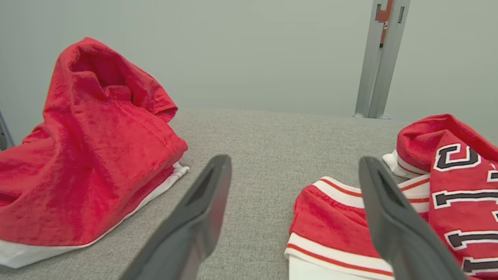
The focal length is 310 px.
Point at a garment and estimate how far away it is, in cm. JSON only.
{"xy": [47, 195], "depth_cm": 21.9}
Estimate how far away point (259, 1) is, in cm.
67.8
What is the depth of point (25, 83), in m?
0.783
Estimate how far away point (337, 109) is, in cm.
79.6
